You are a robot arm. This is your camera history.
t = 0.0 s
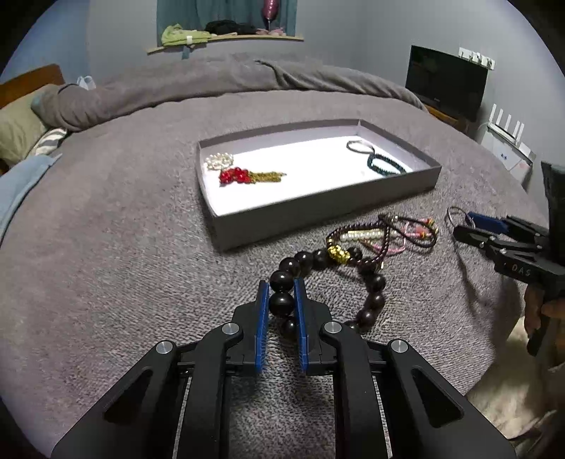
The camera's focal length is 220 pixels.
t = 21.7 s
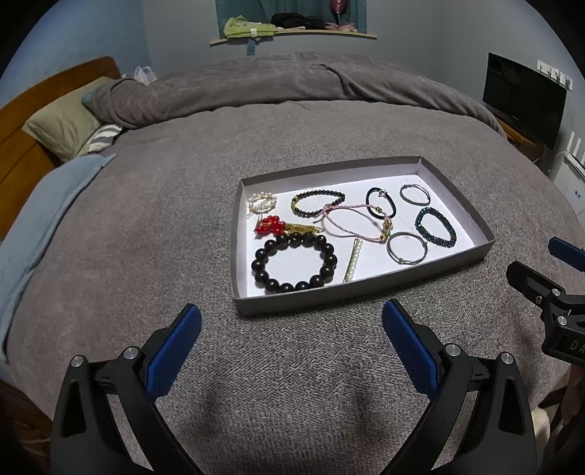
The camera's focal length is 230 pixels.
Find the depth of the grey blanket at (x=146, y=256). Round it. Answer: It's roughly 26 cm from the lens.
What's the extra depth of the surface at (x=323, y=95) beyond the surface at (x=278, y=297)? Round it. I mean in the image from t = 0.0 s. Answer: Roughly 53 cm farther from the camera.
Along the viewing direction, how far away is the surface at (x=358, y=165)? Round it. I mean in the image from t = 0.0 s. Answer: I'd estimate 28 cm.
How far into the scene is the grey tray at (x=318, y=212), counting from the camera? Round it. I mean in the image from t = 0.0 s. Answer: Roughly 18 cm.
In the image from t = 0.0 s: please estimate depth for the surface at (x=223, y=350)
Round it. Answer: Roughly 7 cm from the viewpoint.
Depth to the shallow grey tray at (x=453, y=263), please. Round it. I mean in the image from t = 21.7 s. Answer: Looks like 19 cm.
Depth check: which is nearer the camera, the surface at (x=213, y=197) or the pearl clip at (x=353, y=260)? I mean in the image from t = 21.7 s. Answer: Should be the pearl clip at (x=353, y=260).
